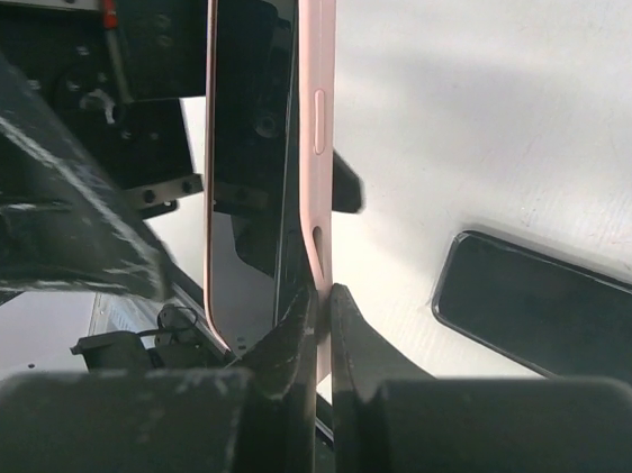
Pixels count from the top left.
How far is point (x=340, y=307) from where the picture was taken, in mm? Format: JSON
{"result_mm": 116}
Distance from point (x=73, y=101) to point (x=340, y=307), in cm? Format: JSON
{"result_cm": 13.1}
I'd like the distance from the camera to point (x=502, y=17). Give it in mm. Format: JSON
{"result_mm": 317}
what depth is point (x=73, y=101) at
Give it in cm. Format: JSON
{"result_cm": 16.8}
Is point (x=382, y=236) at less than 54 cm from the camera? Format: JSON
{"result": true}
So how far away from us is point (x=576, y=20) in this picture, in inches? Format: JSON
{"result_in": 11.2}
